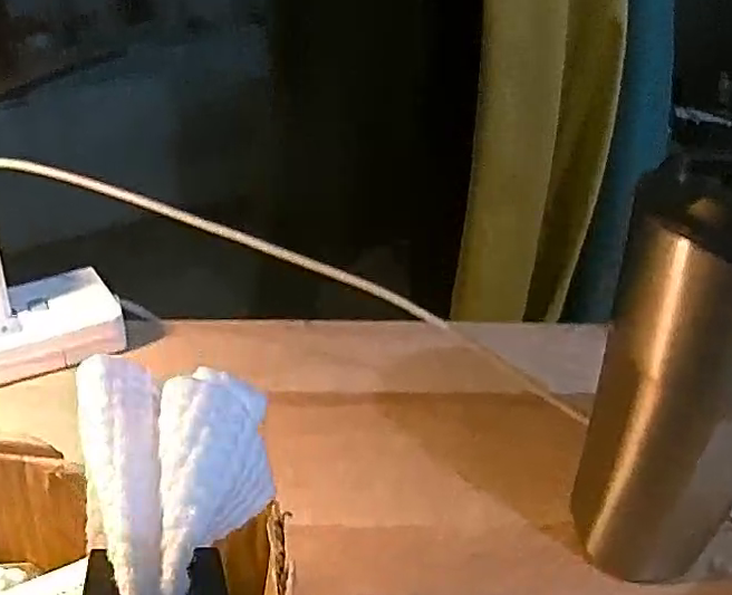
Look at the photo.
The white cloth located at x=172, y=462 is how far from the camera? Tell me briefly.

It's roughly 4.6 inches from the lens.

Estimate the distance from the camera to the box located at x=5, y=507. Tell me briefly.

Somewhere near 8.5 inches.

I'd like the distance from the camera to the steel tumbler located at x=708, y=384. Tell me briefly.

The steel tumbler located at x=708, y=384 sits about 8.7 inches away.

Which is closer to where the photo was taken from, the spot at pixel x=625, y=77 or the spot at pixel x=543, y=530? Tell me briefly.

The spot at pixel x=543, y=530 is closer.

